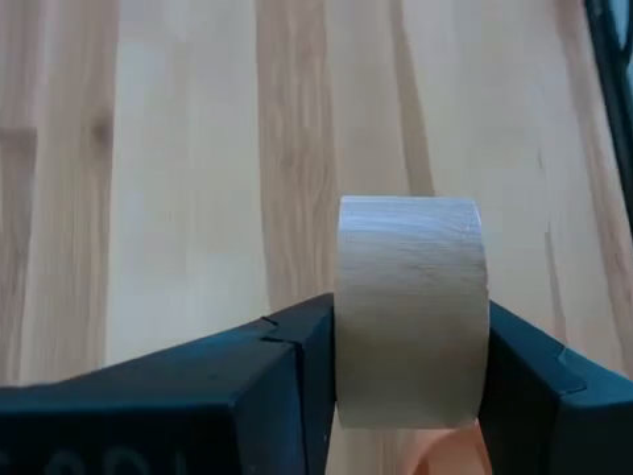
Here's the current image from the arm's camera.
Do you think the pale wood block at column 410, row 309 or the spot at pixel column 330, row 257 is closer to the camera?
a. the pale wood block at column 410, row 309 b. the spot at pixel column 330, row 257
a
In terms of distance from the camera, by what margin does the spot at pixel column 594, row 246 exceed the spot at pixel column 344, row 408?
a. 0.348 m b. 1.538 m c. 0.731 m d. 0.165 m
d
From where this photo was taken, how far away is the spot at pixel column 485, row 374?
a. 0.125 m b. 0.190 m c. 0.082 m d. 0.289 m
c
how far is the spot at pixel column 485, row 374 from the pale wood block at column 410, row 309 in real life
0.020 m
